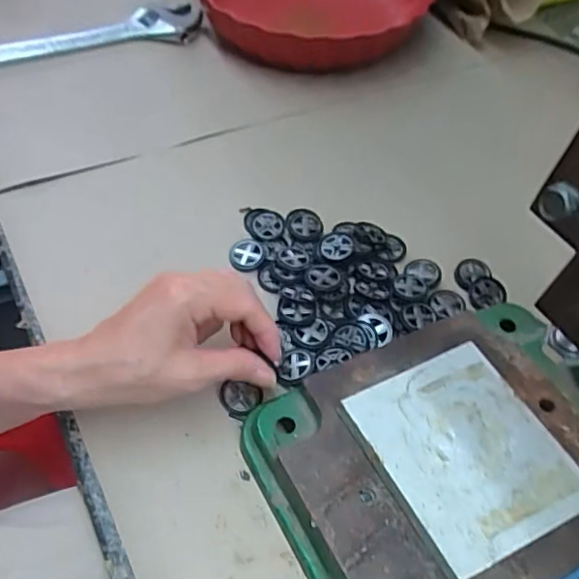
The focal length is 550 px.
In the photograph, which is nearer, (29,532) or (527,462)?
(527,462)

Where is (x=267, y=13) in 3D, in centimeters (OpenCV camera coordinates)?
(-3.5, -32.3, 72.5)

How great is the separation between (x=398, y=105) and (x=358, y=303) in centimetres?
28.3

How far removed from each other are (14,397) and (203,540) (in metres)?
0.13

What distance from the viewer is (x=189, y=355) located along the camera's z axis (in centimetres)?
30.1

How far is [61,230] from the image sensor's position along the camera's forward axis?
58.1 centimetres

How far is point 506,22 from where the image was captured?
2.145 ft

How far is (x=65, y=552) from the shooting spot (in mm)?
378

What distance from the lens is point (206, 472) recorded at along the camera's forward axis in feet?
1.05

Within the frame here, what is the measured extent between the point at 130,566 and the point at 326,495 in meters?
0.12

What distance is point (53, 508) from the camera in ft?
1.34

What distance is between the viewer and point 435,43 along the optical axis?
1.995ft

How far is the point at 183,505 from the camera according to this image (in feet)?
1.00

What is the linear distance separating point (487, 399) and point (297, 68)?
0.41 m

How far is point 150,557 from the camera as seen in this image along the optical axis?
0.28 metres

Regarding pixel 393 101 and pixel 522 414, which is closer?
pixel 522 414

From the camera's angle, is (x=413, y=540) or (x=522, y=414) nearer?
(x=413, y=540)

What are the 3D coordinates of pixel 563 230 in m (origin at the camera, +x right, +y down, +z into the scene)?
(0.083, -0.015, 0.186)

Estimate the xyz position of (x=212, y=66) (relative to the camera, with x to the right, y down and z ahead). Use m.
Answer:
(-0.086, -0.222, 0.603)

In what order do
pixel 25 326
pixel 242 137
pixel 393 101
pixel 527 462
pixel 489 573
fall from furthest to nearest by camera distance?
pixel 393 101 → pixel 242 137 → pixel 25 326 → pixel 527 462 → pixel 489 573

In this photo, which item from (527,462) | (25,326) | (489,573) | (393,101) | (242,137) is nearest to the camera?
(489,573)

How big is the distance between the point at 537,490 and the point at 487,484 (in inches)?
0.99

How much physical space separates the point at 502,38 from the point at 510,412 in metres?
0.49
